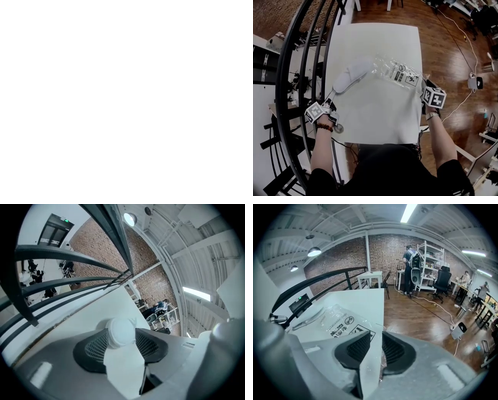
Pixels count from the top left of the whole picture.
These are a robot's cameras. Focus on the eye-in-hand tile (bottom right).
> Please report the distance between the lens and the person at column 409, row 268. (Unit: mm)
I'd say 1417 mm.
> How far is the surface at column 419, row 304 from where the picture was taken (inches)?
I'd say 56.6 in.
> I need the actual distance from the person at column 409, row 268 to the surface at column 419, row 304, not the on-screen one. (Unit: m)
I get 1.069 m.
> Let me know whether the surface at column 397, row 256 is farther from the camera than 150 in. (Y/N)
N
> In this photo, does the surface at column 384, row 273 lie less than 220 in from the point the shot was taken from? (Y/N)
Y
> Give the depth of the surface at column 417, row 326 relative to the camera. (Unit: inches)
Roughly 36.1 in.
